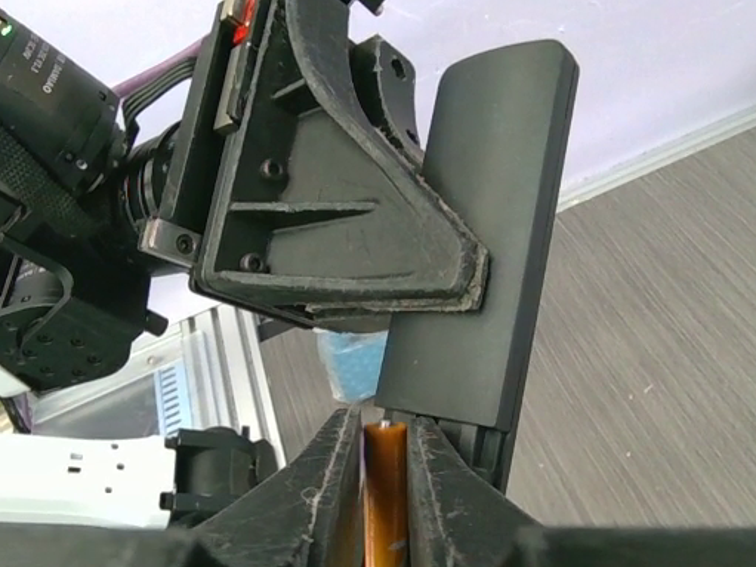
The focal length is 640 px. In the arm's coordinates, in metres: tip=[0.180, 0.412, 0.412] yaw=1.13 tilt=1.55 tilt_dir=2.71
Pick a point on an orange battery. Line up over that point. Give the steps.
Orange battery: pixel (383, 433)
Spot straight below the gripper: below the picture
Gap right in the picture ~ 0.004 m
Gap up in the picture ~ -0.009 m, ignoring height (the point only appears above the landing spot because of the viewpoint)
Picture right, in the arm's axes = (cos(yaw), sin(yaw)) = (cos(1.13), sin(1.13)) = (0.427, 0.904)
Picture up, in the arm's axes = (-sin(yaw), cos(yaw)) = (-0.904, 0.427)
Move = gap right * picture right + gap up * picture up = 0.004 * (0.427, 0.904) + (-0.009) * (-0.904, 0.427) = (0.010, 0.000) m
Goal = tip + move = (0.180, 0.412) + (0.010, 0.000) = (0.190, 0.412) m
Length of the move = sqrt(0.010**2 + 0.000**2) = 0.010 m
Lined up before moving (within 0.02 m)? 0.010 < 0.02, so yes
